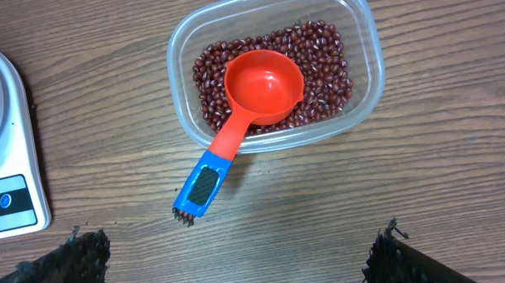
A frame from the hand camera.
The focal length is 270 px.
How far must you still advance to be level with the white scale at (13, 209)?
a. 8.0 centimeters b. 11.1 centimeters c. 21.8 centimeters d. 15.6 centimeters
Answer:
d
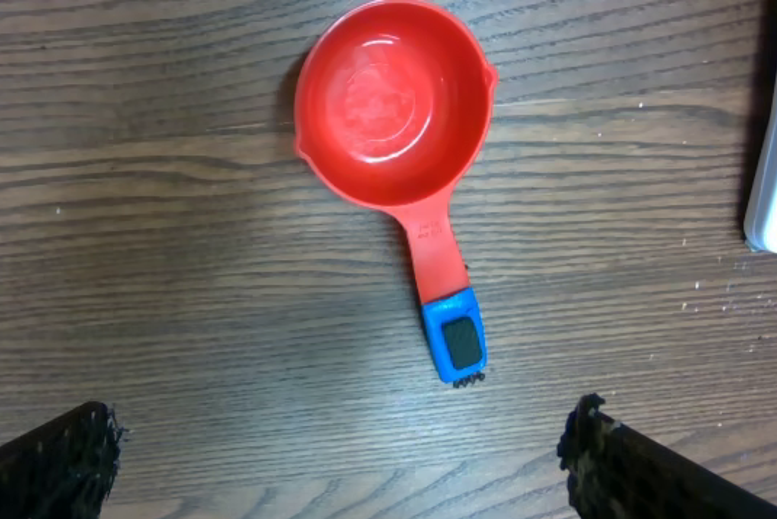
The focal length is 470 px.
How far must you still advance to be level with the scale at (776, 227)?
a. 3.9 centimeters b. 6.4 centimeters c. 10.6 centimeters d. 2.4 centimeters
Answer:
c
